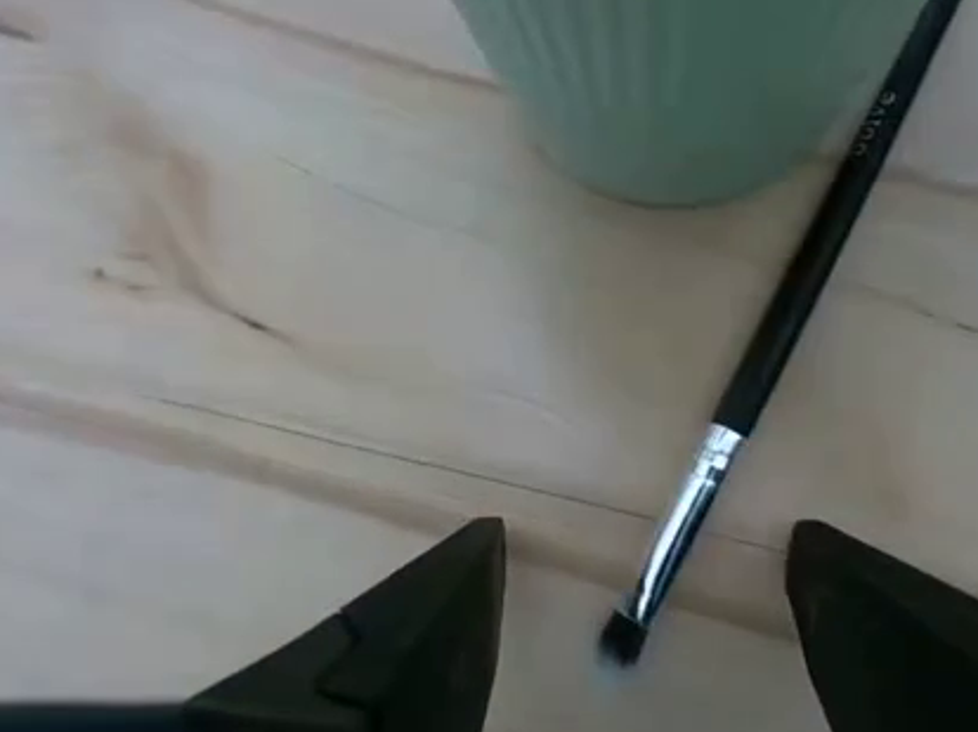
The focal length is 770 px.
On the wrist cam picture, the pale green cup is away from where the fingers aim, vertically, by 2.4 inches up.
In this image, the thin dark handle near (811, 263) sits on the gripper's right.
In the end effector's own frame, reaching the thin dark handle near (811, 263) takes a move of 0.9 inches right, 1.5 inches up and 0.6 inches forward.
